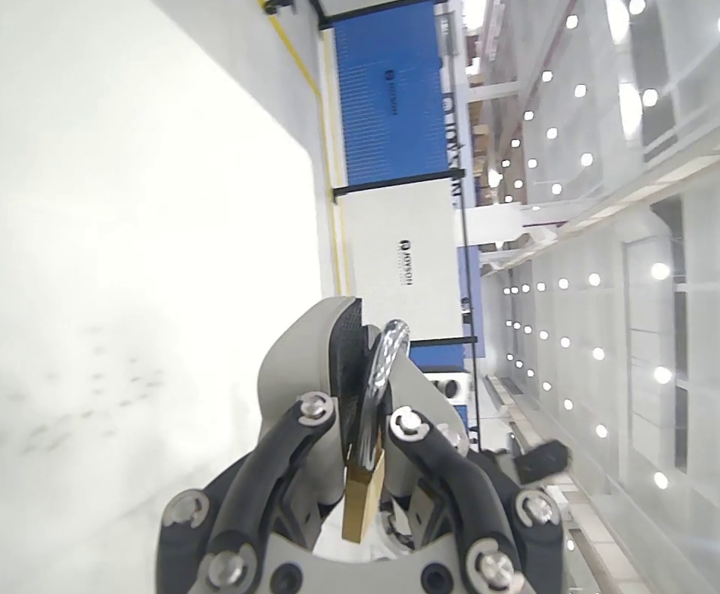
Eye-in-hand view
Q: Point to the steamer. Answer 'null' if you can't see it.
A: null
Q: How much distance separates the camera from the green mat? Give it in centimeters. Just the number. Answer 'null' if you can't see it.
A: null
